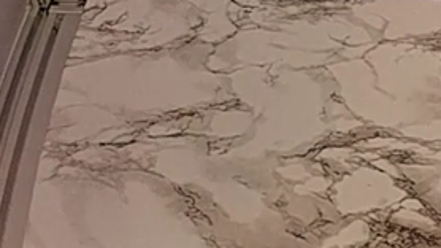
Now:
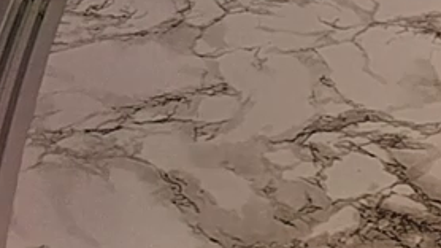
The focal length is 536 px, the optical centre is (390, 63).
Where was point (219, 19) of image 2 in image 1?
[232, 36]
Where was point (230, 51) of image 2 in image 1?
[243, 67]
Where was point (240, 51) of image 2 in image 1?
[252, 67]
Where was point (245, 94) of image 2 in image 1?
[257, 110]
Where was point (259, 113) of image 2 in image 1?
[271, 129]
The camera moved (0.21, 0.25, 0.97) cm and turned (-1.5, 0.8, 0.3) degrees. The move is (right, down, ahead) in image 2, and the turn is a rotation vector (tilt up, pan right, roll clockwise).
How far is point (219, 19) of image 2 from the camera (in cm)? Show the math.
Match in image 1: (232, 36)
Lens distortion: too large to triangulate
Depth by eye ≈ 48.1 cm
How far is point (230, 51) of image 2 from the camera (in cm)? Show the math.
Match in image 1: (243, 67)
Lens distortion: too large to triangulate
Depth by eye ≈ 46.1 cm
